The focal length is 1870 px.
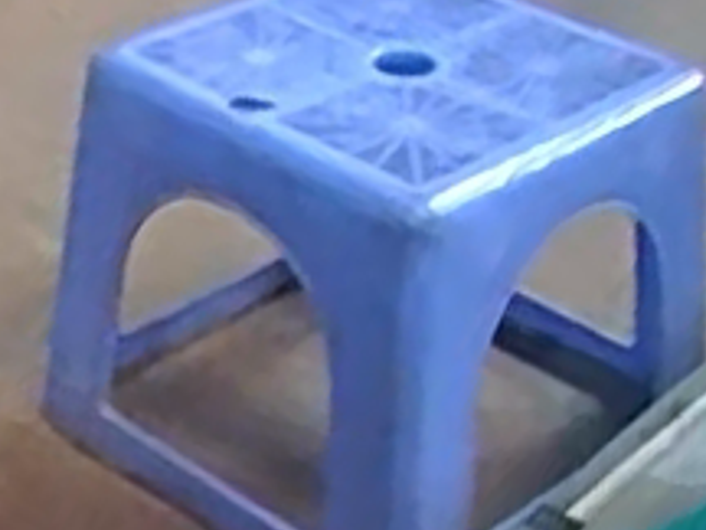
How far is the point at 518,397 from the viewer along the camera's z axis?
3.350 feet

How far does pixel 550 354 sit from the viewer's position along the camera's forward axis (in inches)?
41.16

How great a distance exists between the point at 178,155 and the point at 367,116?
87 millimetres

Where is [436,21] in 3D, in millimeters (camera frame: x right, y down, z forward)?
(41, -121, 926)

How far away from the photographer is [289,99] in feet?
2.771

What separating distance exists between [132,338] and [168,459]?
0.548ft

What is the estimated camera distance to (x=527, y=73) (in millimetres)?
888

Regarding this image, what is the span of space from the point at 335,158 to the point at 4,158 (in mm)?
477

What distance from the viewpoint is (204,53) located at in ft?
2.850

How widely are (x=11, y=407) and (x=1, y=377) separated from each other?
0.022m

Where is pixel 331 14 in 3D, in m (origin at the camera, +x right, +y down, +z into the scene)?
(-0.010, -0.122, 0.911)

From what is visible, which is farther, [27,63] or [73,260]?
[27,63]

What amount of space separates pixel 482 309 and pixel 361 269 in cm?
5.8

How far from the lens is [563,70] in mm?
885

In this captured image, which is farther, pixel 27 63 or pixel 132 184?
pixel 27 63

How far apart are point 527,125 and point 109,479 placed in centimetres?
27.8

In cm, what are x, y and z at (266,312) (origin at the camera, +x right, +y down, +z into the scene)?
(-4.9, 2.7, 106.8)

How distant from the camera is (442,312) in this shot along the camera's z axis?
2.574 feet

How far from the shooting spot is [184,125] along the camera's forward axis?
2.736ft

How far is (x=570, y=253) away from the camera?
119.9 cm
